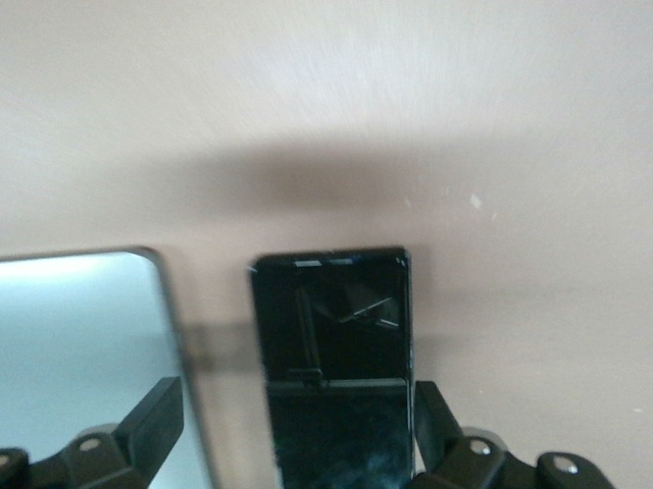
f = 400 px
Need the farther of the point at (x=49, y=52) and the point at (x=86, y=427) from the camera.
The point at (x=86, y=427).
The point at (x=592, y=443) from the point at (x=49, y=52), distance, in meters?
0.312 meters.
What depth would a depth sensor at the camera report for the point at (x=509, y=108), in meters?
0.158 meters.
